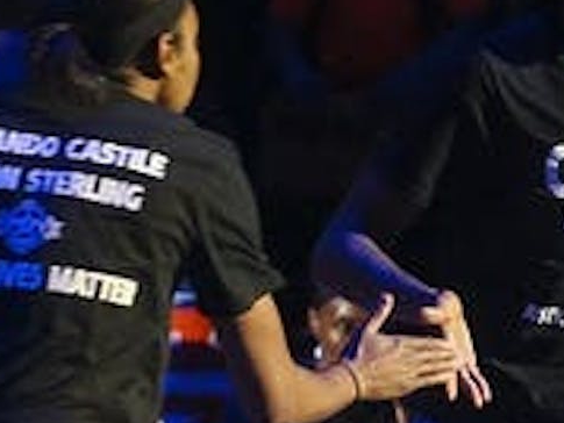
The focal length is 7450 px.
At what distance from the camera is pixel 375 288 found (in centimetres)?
1309

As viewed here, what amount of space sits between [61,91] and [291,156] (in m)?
8.89

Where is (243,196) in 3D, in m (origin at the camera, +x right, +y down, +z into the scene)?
(-0.06, -0.02, 11.82)

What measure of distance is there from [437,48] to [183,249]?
8.00m

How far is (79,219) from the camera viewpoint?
11.4 meters

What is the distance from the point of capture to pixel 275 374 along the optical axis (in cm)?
1209

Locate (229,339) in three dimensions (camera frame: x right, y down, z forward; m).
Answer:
(-0.08, 0.21, 12.03)

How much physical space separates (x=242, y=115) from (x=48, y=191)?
1061 centimetres

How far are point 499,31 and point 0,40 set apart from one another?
356 cm

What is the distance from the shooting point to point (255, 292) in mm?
11885

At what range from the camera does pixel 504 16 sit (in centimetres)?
1563

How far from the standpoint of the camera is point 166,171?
1156 cm

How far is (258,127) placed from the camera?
21.5 m

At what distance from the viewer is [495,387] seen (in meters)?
13.3

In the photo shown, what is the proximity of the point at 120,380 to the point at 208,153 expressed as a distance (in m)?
0.40

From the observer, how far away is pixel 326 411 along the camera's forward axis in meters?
12.2

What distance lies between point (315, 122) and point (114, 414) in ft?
29.5

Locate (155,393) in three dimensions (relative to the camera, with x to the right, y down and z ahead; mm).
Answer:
(-200, 287, 11747)
